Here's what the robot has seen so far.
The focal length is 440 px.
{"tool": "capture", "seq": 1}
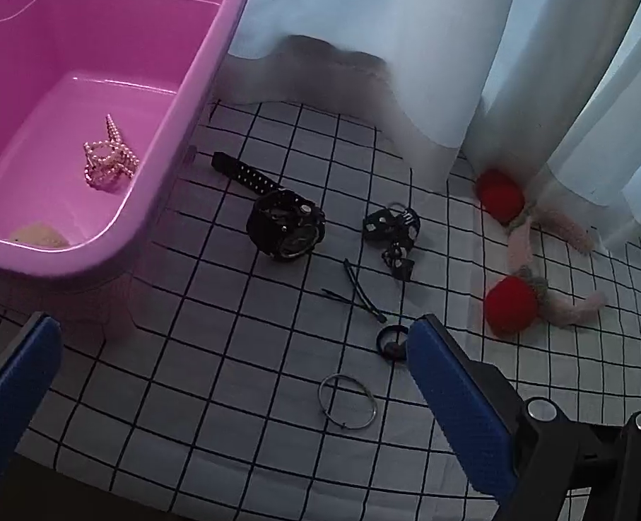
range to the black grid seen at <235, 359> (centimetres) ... 34
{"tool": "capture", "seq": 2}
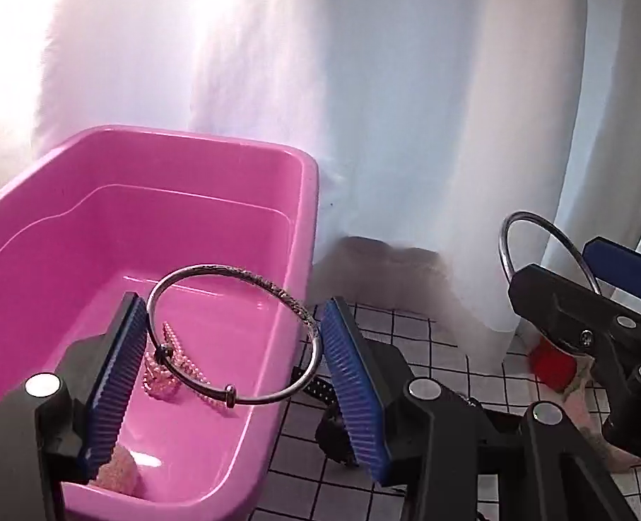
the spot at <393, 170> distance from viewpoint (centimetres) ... 45
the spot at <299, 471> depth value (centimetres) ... 35
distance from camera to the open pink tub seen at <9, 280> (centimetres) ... 30
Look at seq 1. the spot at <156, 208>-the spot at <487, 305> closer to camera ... spot at <156, 208>
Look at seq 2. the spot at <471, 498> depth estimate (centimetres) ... 6
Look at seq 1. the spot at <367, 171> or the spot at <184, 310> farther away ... spot at <367, 171>
